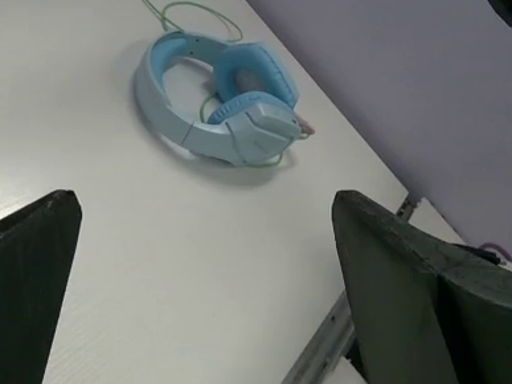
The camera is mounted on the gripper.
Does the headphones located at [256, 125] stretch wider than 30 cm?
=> No
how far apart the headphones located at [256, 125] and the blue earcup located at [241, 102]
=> 3.2 cm
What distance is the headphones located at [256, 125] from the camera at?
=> 57.1 cm
